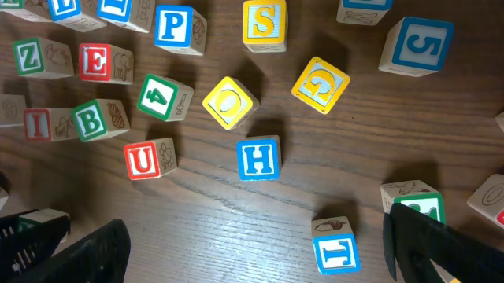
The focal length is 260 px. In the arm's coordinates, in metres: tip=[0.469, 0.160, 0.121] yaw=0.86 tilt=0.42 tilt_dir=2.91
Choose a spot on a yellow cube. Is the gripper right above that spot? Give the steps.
Yellow cube: pixel (323, 82)
Going straight down, the gripper lands at: (276, 179)
Gap right in the picture ≈ 0.032 m
Gap up in the picture ≈ 0.070 m
Picture right, in the arm's axes = (cos(yaw), sin(yaw)) = (cos(0.86), sin(0.86)) = (0.652, 0.758)
Picture up, in the arm's axes = (-sin(yaw), cos(yaw)) = (-0.758, 0.652)
Move = gap right × picture right + gap up × picture up = 0.032 × (0.652, 0.758) + 0.070 × (-0.758, 0.652) = (-0.032, 0.070) m
Target = tip + move = (0.469, 0.160) + (-0.032, 0.070) = (0.437, 0.230) m
Length of the move = √((-0.032)² + 0.070²) = 0.077 m
Lined up (within 0.02 m)? 0.077 ≥ 0.02, so no
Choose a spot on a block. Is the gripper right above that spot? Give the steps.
Block: pixel (419, 38)
Going straight down, the gripper lands at: (276, 179)
Gap right in the picture ≈ 0.090 m
Gap up in the picture ≈ 0.096 m
Picture right, in the arm's axes = (cos(yaw), sin(yaw)) = (cos(0.86), sin(0.86)) = (0.652, 0.758)
Picture up, in the arm's axes = (-sin(yaw), cos(yaw)) = (-0.758, 0.652)
Move = gap right × picture right + gap up × picture up = 0.090 × (0.652, 0.758) + 0.096 × (-0.758, 0.652) = (-0.014, 0.131) m
Target = tip + move = (0.469, 0.160) + (-0.014, 0.131) = (0.455, 0.291) m
Length of the move = √((-0.014)² + 0.131²) = 0.132 m
Lined up (within 0.02 m)? 0.132 ≥ 0.02, so no
